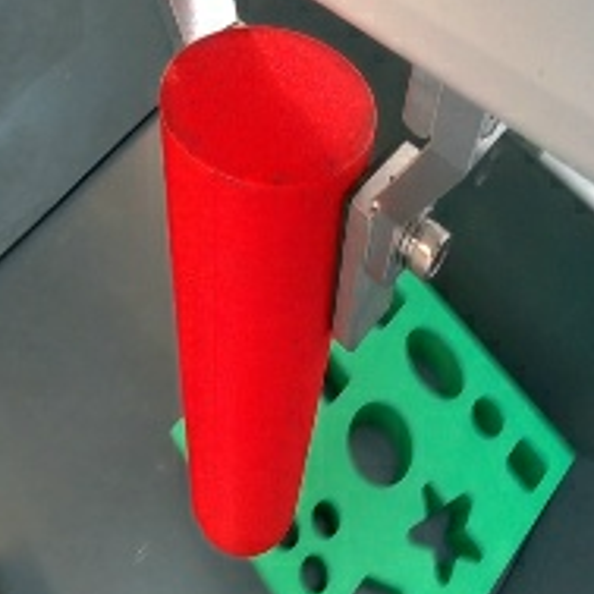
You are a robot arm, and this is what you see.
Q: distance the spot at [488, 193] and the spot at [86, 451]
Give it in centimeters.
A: 38.1 centimeters
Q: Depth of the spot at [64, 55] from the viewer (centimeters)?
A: 49.5 centimeters
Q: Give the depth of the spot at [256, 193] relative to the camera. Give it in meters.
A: 0.116 meters
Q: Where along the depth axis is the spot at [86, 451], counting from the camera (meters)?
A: 0.420 meters
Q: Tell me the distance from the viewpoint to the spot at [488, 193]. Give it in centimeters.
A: 41.2 centimeters
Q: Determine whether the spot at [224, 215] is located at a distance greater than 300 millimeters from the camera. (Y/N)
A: N
